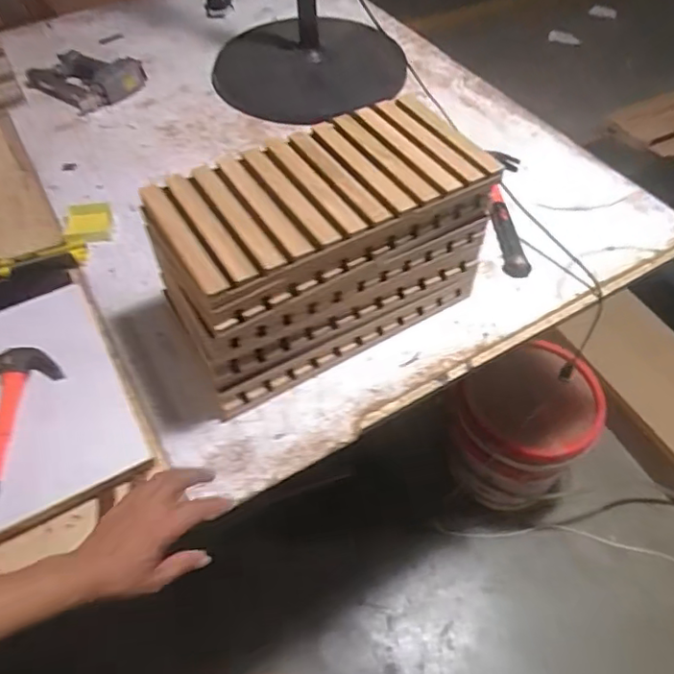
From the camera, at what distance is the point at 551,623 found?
1.25 metres

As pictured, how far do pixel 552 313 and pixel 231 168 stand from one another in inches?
17.58

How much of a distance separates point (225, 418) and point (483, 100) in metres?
0.75

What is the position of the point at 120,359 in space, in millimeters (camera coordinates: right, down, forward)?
(-265, 28, 713)

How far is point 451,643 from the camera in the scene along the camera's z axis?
1234 mm

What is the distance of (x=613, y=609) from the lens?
1.25 m

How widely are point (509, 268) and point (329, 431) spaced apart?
0.36m

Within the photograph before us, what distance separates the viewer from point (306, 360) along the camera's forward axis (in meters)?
0.68

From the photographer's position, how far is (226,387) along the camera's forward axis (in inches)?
25.25

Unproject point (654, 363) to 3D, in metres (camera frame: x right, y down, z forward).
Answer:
(0.687, 0.057, 1.259)

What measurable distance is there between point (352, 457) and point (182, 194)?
2.448 ft

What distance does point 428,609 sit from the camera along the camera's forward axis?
1.27 m

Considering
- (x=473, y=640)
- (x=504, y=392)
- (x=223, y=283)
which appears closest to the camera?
(x=223, y=283)

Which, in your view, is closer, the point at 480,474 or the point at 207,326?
the point at 207,326

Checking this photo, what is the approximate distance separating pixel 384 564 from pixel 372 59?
107.7 cm

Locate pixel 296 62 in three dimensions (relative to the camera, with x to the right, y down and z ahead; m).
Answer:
(-0.074, -0.497, 1.054)

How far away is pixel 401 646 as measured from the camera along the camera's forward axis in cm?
123.3

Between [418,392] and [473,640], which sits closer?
[418,392]

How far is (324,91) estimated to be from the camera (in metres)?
1.09

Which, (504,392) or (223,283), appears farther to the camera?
(504,392)

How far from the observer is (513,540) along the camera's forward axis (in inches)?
53.13

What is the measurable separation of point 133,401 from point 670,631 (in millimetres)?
1219

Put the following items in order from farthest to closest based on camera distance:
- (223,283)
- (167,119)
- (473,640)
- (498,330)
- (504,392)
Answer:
(473,640), (504,392), (167,119), (498,330), (223,283)
